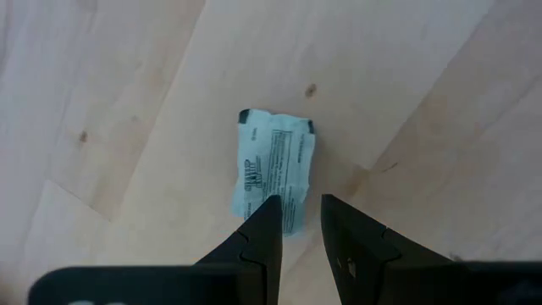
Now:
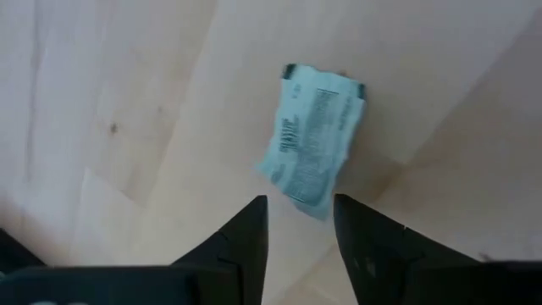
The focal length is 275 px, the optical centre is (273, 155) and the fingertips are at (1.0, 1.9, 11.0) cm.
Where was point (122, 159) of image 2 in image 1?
[89, 170]
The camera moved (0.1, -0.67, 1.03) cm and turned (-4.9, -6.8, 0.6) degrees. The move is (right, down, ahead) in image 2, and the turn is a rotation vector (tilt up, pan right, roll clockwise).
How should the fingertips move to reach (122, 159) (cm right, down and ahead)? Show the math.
Same point in image 1: (89, 170)
Lens distortion: small
With the camera's turn undone = (89, 170) rotated by (4.9, 6.8, -0.6) degrees = (133, 148)
Disparity in x = 133 - 122 = 11 px
Pixels from centre = 133 - 273 = -140 px
Depth = (focal length * move right - pixels from centre * move ahead) / disparity = (275 * 0.1 - (-140) * 1.03) / 11 = (27.5 - (-144.2)) / 11 = 171.7 / 11 = 15.6 cm
Right of the camera = (x - centre x) * depth / focal length = (122 - 273) * 15.6 / 275 = -8.6 cm
Down from the camera = (y - centre y) * depth / focal length = (159 - 155) * 15.6 / 275 = 0.2 cm
From the fingertips = (right, down, depth) - fingertips = (-8.6, 0.2, 15.6) - (1.0, 1.9, 11.0) = (-9.6, -1.7, 4.6) cm
Between the fingers? no
